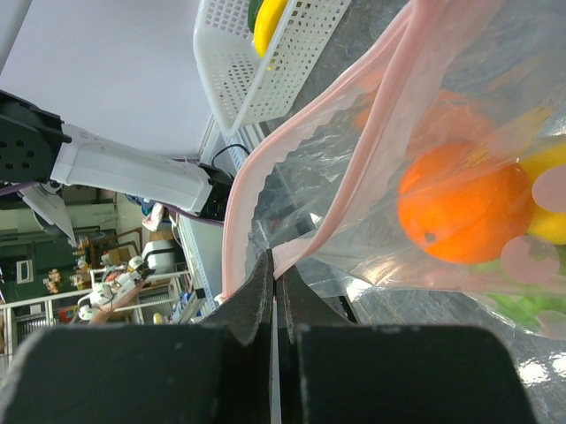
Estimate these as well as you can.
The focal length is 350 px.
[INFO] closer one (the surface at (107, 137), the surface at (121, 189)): the surface at (121, 189)
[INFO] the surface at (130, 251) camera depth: 160.3 in
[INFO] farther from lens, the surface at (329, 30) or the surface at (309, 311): the surface at (329, 30)
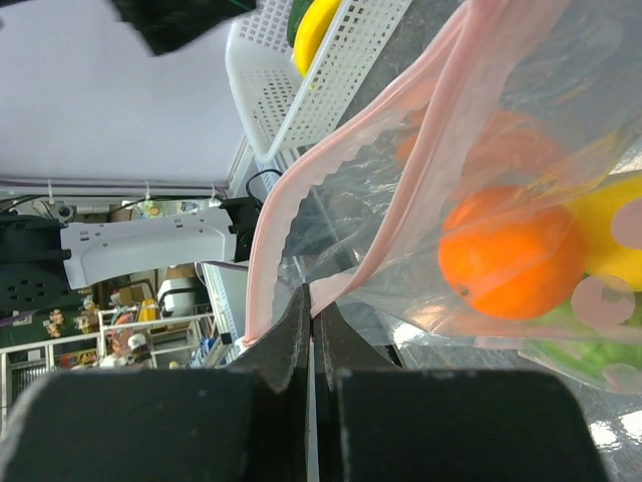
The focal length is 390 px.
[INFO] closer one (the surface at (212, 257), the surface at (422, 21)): the surface at (422, 21)
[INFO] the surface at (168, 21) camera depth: 10.6 in
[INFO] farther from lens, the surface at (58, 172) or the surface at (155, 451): the surface at (58, 172)
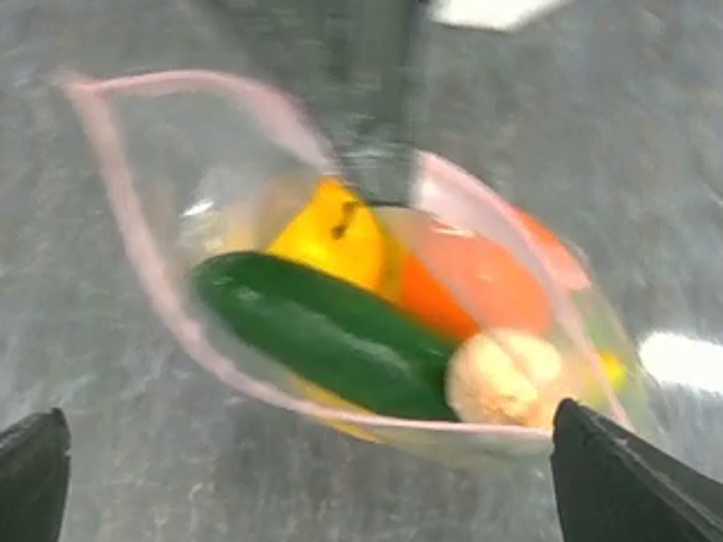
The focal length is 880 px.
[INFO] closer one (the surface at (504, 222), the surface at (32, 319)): the surface at (504, 222)
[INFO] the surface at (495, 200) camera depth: 9.4 in
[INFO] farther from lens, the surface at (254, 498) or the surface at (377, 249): the surface at (254, 498)
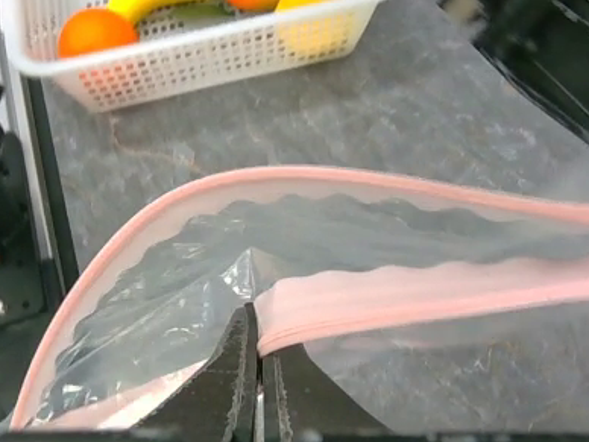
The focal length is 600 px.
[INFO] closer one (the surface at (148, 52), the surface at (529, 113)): the surface at (148, 52)
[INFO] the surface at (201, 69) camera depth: 21.7 in
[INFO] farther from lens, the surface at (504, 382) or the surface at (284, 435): the surface at (504, 382)
